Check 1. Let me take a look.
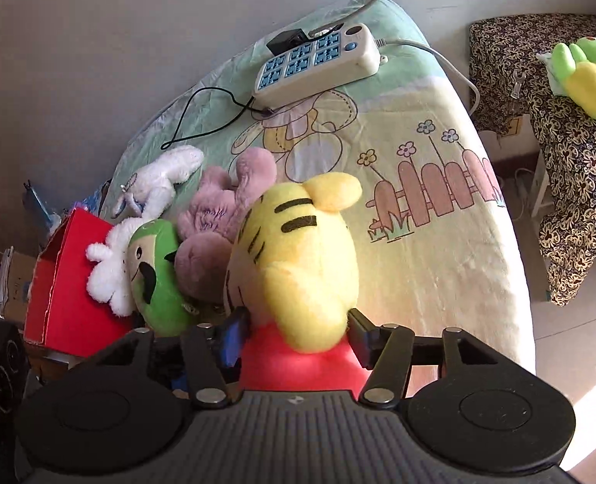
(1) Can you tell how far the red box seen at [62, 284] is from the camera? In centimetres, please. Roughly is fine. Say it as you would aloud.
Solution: twenty-seven centimetres
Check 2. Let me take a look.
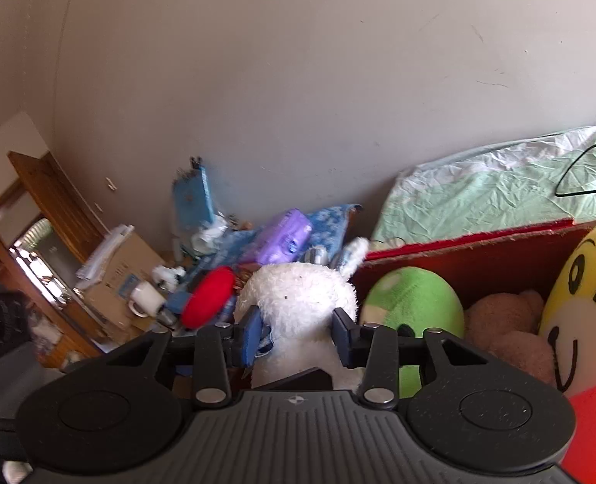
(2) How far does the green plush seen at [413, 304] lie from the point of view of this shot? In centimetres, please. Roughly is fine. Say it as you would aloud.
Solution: sixteen centimetres
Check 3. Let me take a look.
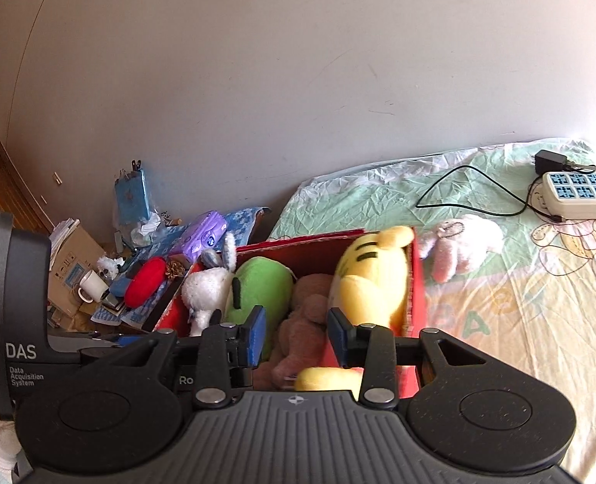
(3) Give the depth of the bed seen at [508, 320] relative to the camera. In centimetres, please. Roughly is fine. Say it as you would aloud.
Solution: twenty-seven centimetres
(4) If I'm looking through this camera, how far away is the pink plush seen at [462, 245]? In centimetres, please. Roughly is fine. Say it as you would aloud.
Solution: thirty-one centimetres
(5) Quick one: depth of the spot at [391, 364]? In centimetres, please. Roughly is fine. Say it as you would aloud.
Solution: seven centimetres
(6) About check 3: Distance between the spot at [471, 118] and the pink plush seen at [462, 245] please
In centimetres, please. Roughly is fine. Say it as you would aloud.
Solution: thirty-nine centimetres
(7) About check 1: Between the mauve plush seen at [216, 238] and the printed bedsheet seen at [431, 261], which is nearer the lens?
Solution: the printed bedsheet
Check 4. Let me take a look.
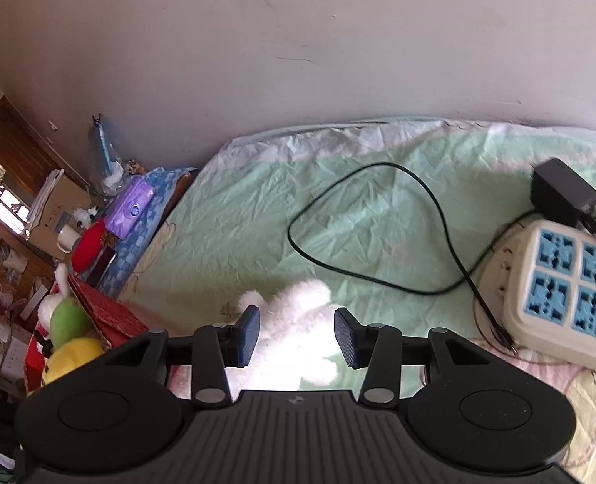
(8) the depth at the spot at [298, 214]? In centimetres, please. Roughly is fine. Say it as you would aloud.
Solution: thirty-six centimetres
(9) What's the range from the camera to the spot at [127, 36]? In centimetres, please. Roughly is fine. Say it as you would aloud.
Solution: forty-one centimetres
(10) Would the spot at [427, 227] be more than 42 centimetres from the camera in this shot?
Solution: no
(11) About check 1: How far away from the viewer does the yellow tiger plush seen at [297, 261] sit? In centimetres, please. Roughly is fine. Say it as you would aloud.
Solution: twelve centimetres
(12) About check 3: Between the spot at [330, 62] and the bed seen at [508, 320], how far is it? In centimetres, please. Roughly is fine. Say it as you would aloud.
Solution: fifty-nine centimetres
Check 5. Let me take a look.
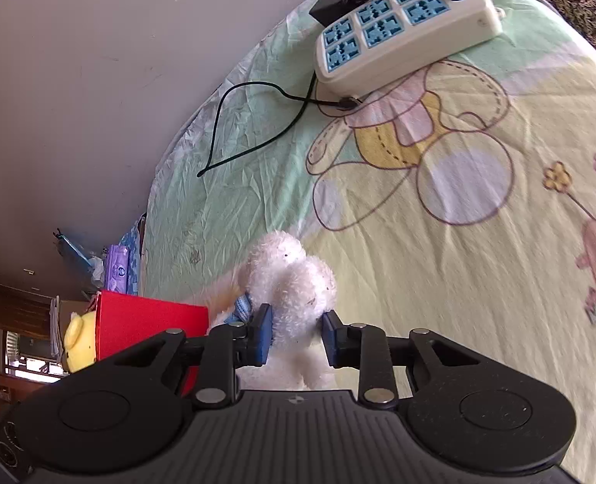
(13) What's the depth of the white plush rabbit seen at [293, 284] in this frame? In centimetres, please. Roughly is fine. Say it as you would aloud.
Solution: thirteen centimetres
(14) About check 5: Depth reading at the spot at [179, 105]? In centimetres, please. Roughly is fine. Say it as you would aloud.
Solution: fifty-one centimetres
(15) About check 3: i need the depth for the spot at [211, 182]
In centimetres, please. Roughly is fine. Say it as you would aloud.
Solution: ninety centimetres
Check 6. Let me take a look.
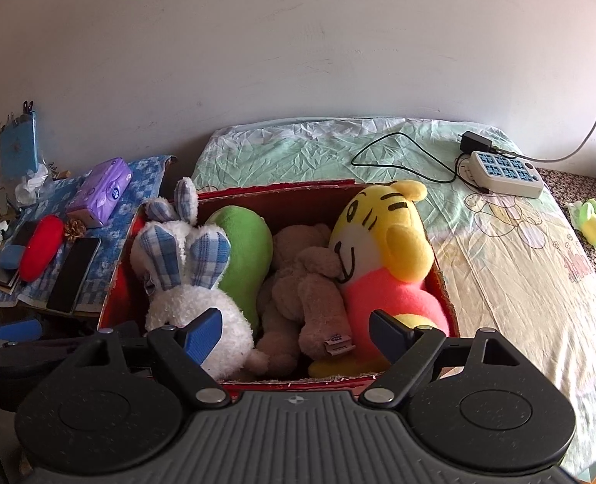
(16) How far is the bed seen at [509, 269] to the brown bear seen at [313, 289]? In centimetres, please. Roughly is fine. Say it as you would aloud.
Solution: thirty-three centimetres
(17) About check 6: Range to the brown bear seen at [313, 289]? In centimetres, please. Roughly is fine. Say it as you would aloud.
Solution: twenty-four centimetres
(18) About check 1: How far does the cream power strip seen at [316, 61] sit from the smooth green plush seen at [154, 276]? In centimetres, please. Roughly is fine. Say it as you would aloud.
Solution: thirty centimetres
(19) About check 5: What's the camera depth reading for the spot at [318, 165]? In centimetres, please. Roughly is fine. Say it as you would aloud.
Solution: twenty-five centimetres
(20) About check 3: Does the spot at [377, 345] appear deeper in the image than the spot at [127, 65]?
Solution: no
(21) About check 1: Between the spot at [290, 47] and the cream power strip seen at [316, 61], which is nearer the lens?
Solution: the cream power strip seen at [316, 61]
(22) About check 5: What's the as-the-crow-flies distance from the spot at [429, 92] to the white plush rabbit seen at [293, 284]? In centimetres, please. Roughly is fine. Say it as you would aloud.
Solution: seventeen centimetres
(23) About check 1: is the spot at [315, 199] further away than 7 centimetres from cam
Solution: yes
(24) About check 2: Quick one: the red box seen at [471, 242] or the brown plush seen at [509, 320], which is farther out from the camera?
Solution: the red box
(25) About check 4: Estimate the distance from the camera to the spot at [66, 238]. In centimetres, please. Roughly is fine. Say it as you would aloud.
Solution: eighty-five centimetres
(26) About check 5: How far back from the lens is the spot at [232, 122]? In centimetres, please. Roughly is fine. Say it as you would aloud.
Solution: thirty-nine centimetres
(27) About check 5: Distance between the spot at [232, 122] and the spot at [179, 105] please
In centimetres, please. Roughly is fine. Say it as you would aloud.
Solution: twenty-one centimetres
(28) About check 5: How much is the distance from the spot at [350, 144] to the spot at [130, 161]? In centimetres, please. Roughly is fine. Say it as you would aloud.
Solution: sixty-four centimetres
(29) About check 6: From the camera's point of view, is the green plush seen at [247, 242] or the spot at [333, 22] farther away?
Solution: the spot at [333, 22]
